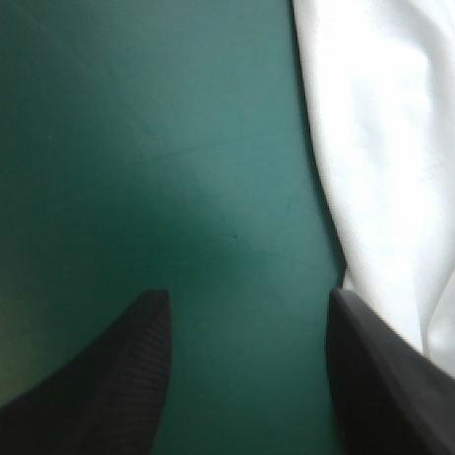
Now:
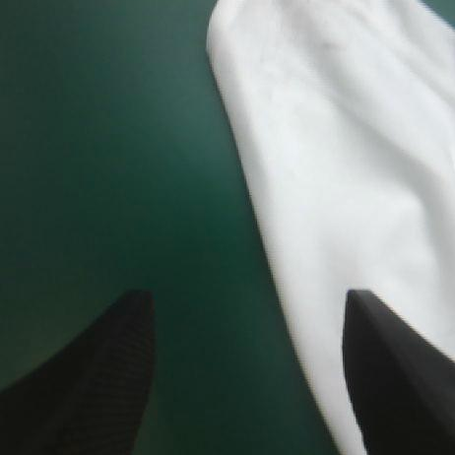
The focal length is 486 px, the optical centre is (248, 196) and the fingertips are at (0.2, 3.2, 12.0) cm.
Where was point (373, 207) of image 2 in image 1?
[392, 60]
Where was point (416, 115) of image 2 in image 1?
out of view
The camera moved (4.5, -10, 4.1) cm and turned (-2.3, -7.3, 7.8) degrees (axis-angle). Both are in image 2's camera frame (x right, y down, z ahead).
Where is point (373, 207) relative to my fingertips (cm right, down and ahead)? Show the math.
Same point in image 1: (392, 60)
Lens distortion: small
Without the rotation = (392, 60) rotated by (2.3, 7.3, -7.8) degrees = (442, 8)
Disparity in y = 8 - 207 = -199 px
Pixels from centre = 8 - 196 = -188 px
Depth = (focal length * move down - pixels from centre * move ahead) / disparity = (486 * (-10) - (-188) * 4.1) / (-199) = (-4860 - (-770.8)) / (-199) = -4089.2 / (-199) = 20.5 cm
Right of the camera = (x - centre x) * depth / focal length = (373 - 248) * 20.5 / 486 = 5.3 cm
Down from the camera = (y - centre y) * depth / focal length = (207 - 196) * 20.5 / 486 = 0.5 cm
From the fingertips = (right, down, depth) - fingertips = (5.3, 0.5, 20.5) - (0.2, 3.2, 12.0) = (5.1, -2.7, 8.5) cm
Between the fingers? no
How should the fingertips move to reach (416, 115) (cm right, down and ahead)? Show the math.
Same point in image 1: out of view, so can't triangulate
Estimated depth ≈ 20.4 cm
Right of the camera = (x - centre x) * depth / focal length = (416 - 248) * 20.4 / 486 = 7.1 cm
Down from the camera = (y - centre y) * depth / focal length = (115 - 196) * 20.4 / 486 = -3.4 cm
From the fingertips = (right, down, depth) - fingertips = (7.1, -3.4, 20.4) - (0.2, 3.2, 12.0) = (6.9, -6.6, 8.4) cm
Between the fingers? no
